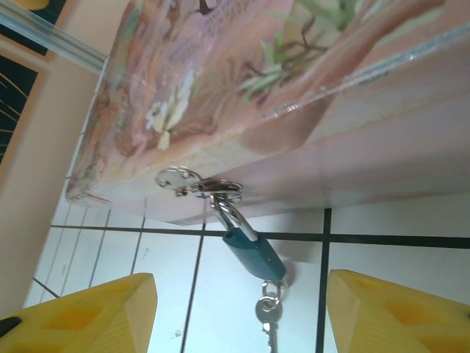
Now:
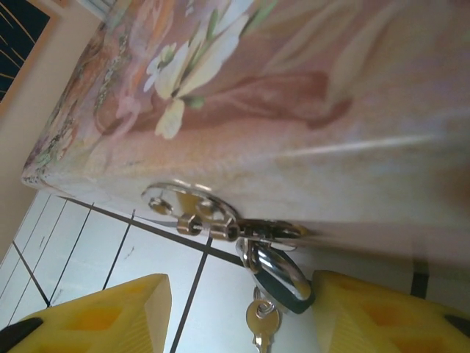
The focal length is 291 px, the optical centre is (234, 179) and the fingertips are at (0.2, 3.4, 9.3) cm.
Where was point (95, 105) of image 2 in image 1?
[116, 142]
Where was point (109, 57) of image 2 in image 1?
[117, 110]
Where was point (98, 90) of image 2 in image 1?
[115, 132]
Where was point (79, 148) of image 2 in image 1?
[113, 167]
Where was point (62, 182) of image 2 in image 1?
[105, 190]
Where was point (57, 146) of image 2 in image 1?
[93, 171]
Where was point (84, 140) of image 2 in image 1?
[115, 162]
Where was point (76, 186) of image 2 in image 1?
[115, 190]
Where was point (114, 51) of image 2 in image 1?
[120, 105]
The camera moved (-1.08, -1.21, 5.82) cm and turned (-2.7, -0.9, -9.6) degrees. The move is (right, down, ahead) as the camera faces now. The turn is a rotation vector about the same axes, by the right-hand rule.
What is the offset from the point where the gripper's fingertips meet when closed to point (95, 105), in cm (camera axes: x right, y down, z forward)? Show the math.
Match in image 1: (116, 142)
Lens distortion: small
Without the rotation = (116, 142) rotated by (2.7, 0.9, 9.6) degrees = (129, 109)
Parallax in x = 129 - 95 = 34 px
Pixels from centre = 129 - 234 = -105 px
Depth = (focal length × move right - pixels from centre × move ahead) / parallax = (291 × (-1.08) - (-105) × 5.82) / 34 = (-314.28 - (-611.1)) / 34 = 296.82 / 34 = 8.7 cm
Right of the camera = (x - centre x) × depth / focal length = (95 - 234) × 8.7 / 291 = -4.2 cm
Down from the camera = (y - centre y) × depth / focal length = (105 - 179) × 8.7 / 291 = -2.2 cm
From the fingertips = (right, down, depth) - fingertips = (-4.2, -2.2, 8.7) - (0.2, 3.4, 9.3) = (-4.4, -5.6, -0.6) cm
If I closed now, would that point be between the fingertips? no
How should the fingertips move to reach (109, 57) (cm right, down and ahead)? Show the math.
Match in image 1: (117, 110)
Lens distortion: small
Without the rotation = (117, 110) rotated by (2.7, 0.9, 9.6) degrees = (135, 77)
Parallax in x = 135 - 109 = 26 px
Pixels from centre = 135 - 234 = -99 px
Depth = (focal length × move right - pixels from centre × move ahead) / parallax = (291 × (-1.08) - (-99) × 5.82) / 26 = (-314.28 - (-576.18)) / 26 = 261.9 / 26 = 10.1 cm
Right of the camera = (x - centre x) × depth / focal length = (109 - 234) × 10.1 / 291 = -4.3 cm
Down from the camera = (y - centre y) × depth / focal length = (57 - 179) × 10.1 / 291 = -4.2 cm
From the fingertips = (right, down, depth) - fingertips = (-4.3, -4.2, 10.1) - (0.2, 3.4, 9.3) = (-4.5, -7.6, 0.8) cm
If I closed now, would that point be between the fingertips? no
